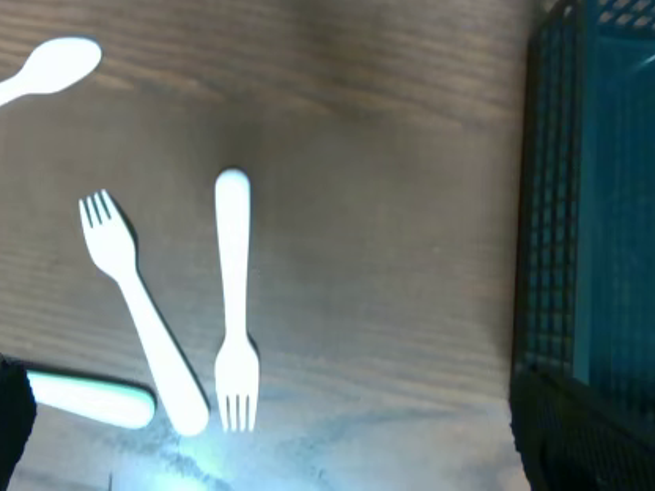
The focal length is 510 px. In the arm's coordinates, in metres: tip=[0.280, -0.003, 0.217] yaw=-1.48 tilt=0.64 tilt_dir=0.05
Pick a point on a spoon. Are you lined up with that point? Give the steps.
Spoon: pixel (62, 60)
Going straight down, the gripper lands at: (249, 328)
Error right in the picture ≈ -0.128 m
Error up in the picture ≈ 0.173 m
Picture right, in the arm's axes = (cos(yaw), sin(yaw)) = (cos(-1.48), sin(-1.48)) = (0.091, -0.996)
Picture up, in the arm's axes = (-sin(yaw), cos(yaw)) = (0.996, 0.091)
Move = error right × picture right + error up × picture up = -0.128 × (0.091, -0.996) + 0.173 × (0.996, 0.091) = (0.161, 0.143) m
Goal = tip + move = (0.280, -0.003) + (0.161, 0.143) = (0.441, 0.140) m
Distance to move = √(0.161² + 0.143²) = 0.215 m
Lined up (within 0.02 m)? 0.215 ≥ 0.02, so no
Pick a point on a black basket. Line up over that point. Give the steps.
Black basket: pixel (640, 288)
Going straight down, the gripper lands at: (249, 328)
Error right in the picture ≈ 0.249 m
Error up in the picture ≈ 0.025 m
Picture right, in the arm's axes = (cos(yaw), sin(yaw)) = (cos(-1.48), sin(-1.48)) = (0.091, -0.996)
Picture up, in the arm's axes = (-sin(yaw), cos(yaw)) = (0.996, 0.091)
Move = error right × picture right + error up × picture up = 0.249 × (0.091, -0.996) + 0.025 × (0.996, 0.091) = (0.048, -0.246) m
Goal = tip + move = (0.280, -0.003) + (0.048, -0.246) = (0.328, -0.249) m
Distance to move = √(0.048² + (-0.246)²) = 0.251 m
Already lined up (within 0.02 m)? 0.251 ≥ 0.02, so no
